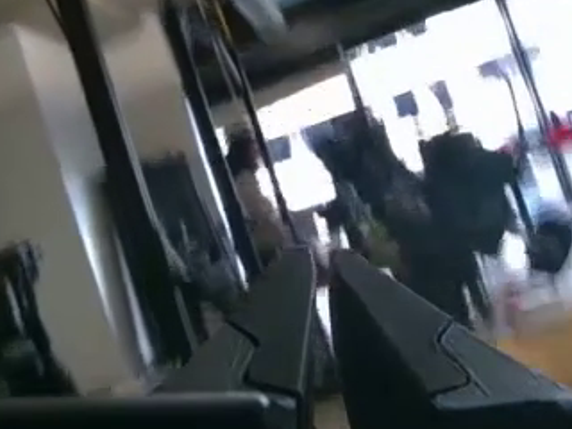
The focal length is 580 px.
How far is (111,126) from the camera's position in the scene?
77.8 cm

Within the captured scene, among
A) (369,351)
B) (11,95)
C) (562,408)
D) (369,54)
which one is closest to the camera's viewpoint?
(562,408)

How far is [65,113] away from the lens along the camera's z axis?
4316 mm

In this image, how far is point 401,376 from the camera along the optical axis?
0.233 ft

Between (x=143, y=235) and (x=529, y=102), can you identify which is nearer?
(x=143, y=235)

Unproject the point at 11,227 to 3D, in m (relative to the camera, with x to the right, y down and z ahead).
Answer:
(-1.983, 0.094, 4.180)

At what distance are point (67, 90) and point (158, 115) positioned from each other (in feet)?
2.53

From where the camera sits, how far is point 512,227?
59.5 cm

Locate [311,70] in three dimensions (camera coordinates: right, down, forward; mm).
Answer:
(216, -1208, 4813)

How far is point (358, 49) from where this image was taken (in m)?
4.72

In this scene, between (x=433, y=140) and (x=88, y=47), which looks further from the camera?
(x=88, y=47)

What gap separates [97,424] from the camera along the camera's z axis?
34mm

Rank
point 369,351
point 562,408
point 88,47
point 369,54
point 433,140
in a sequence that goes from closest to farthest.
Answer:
point 562,408 → point 369,351 → point 433,140 → point 88,47 → point 369,54

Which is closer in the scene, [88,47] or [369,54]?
[88,47]

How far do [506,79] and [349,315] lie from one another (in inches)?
188.82

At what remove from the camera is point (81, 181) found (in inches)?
167.66

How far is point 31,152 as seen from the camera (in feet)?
13.49

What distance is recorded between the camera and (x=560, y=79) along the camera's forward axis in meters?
4.33

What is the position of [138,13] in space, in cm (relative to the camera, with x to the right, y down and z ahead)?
(-112.0, -152.7, 430.7)

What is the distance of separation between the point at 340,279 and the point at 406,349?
0.03 m

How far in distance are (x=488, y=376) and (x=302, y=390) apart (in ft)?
0.07

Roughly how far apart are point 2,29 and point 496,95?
3.74 m
